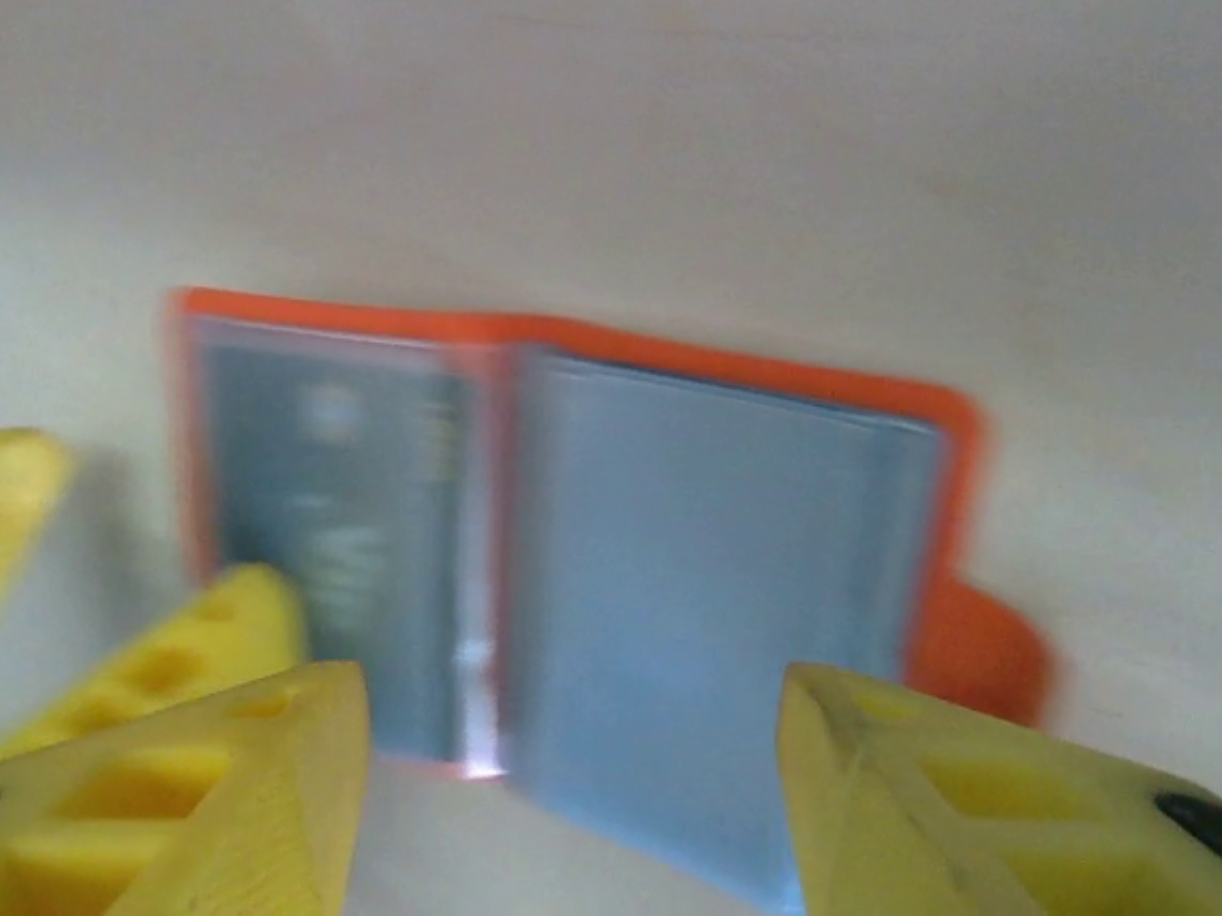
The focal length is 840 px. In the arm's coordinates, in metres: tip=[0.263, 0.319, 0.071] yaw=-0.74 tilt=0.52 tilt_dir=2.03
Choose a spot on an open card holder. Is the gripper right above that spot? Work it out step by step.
Open card holder: at (694, 551)
Going straight down, the gripper lands at: (715, 537)
Error right in the image ≈ -0.003 m
Error up in the image ≈ -0.003 m
Image right, in the arm's axes = (cos(yaw), sin(yaw)) = (cos(-0.74), sin(-0.74)) = (0.738, -0.674)
Image up, in the arm's axes = (-sin(yaw), cos(yaw)) = (0.674, 0.738)
Move = error right * image right + error up * image up = -0.003 * (0.738, -0.674) + (-0.003) * (0.674, 0.738) = (-0.004, 0.000) m
Goal = tip + move = (0.263, 0.319) + (-0.004, 0.000) = (0.259, 0.319) m
Length of the move = sqrt((-0.004)^2 + 0.000^2) = 0.004 m
Lined up (within 0.02 m)? 0.004 < 0.02, so yes
